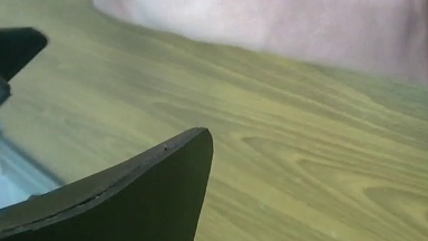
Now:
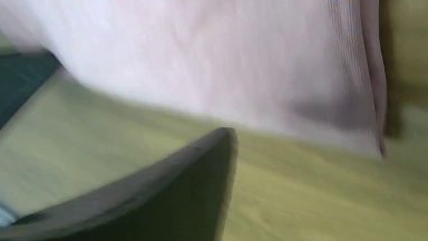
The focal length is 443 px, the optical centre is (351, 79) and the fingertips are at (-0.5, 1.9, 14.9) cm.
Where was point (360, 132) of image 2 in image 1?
[415, 60]
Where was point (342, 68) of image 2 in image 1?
out of view
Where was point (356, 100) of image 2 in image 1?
[415, 28]
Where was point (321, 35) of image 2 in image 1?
out of view
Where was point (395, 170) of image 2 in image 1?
out of view
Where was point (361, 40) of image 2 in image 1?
out of view
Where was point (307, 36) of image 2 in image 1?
out of view
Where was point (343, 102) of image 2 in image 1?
[403, 29]
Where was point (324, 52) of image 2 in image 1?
out of view
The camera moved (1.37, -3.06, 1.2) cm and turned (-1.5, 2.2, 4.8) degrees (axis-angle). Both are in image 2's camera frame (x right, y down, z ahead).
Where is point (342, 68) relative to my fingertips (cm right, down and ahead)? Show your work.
Same point in image 1: out of view, so can't triangulate
Depth by eye ~ 15.0 cm
Right of the camera = (x - centre x) * depth / focal length = (342 - 351) * 15.0 / 443 = -0.3 cm
Down from the camera = (y - centre y) * depth / focal length = (68 - 79) * 15.0 / 443 = -0.4 cm
Offset = (right, down, depth) - fingertips = (-0.3, -0.4, 15.0) - (-0.5, 1.9, 14.9) = (0.2, -2.3, 0.1) cm
Between the fingers? no
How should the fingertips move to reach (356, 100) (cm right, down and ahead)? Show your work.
Same point in image 1: (415, 28)
Lens distortion: small
Corrected for the turn = (415, 28) rotated by (1.5, -2.2, -4.8) degrees = (393, 12)
Parallax in y = 12 - 100 = -88 px
Pixels from centre = 12 - 79 = -67 px
Depth = (focal length * move down - pixels from centre * move ahead) / parallax = (443 * (-3.06) - (-67) * 1.2) / (-88) = (-1355.58 - (-80.4)) / (-88) = -1275.18 / (-88) = 14.5 cm
Right of the camera = (x - centre x) * depth / focal length = (356 - 351) * 14.5 / 443 = 0.2 cm
Down from the camera = (y - centre y) * depth / focal length = (100 - 79) * 14.5 / 443 = 0.7 cm
Offset = (right, down, depth) - fingertips = (0.2, 0.7, 14.5) - (-0.5, 1.9, 14.9) = (0.7, -1.2, -0.4) cm
Between the fingers? maybe
